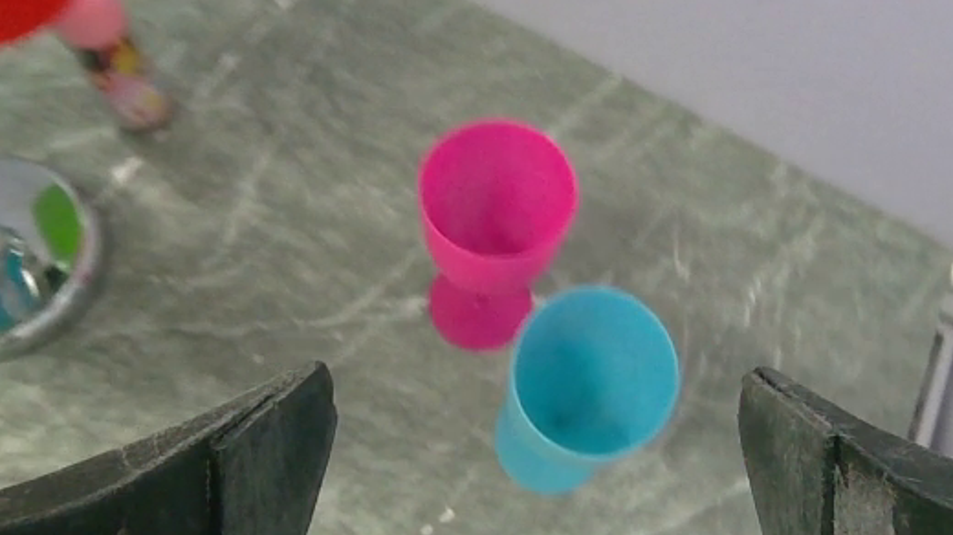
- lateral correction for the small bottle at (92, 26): Left 11 inches
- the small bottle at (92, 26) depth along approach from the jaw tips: 13 inches
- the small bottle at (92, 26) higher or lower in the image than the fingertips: Higher
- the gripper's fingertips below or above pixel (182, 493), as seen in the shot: Above
